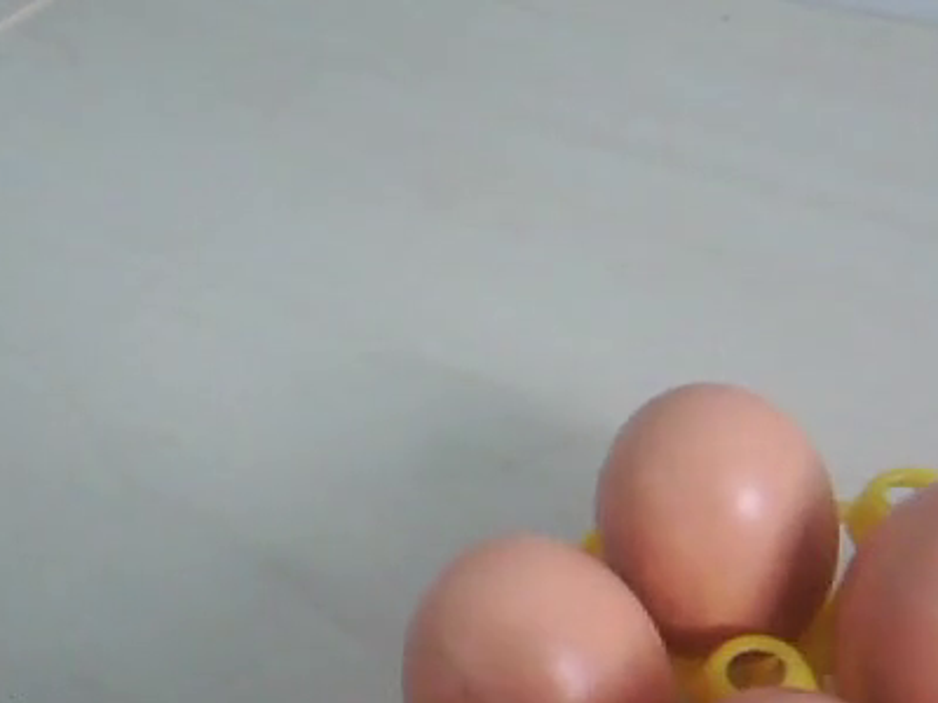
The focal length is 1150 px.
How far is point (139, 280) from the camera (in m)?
0.375
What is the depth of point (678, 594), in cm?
18.8
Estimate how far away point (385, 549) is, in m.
0.280
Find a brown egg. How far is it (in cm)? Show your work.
Position in the image: (718, 521)
Endpoints: (694, 384), (737, 634)
Size in pixels = sqrt((737 - 694)^2 + (634 - 384)^2) = 254 px
Physical size: about 4.2 cm
Distance = focal length * physical size / size in pixels = 1150 * 4.2 / 254 = 19.0 cm
